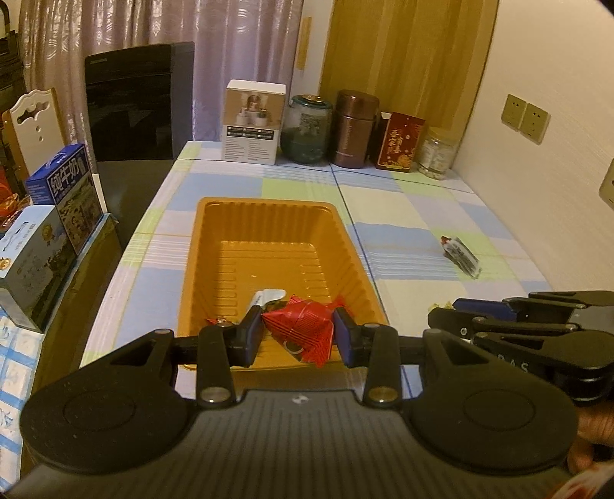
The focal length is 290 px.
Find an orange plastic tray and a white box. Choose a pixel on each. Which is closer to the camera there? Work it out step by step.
Orange plastic tray: at (230, 238), depth ≈ 43.9 cm
White box: at (253, 123), depth ≈ 60.1 cm
Comparison: 43.9 < 60.1
Closer to the camera: orange plastic tray
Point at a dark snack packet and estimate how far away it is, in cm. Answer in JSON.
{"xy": [462, 255], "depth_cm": 46.1}
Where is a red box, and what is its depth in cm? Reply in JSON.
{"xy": [401, 140], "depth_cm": 69.8}
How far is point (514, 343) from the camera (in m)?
0.113
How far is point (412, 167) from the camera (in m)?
0.804
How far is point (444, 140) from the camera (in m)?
0.708
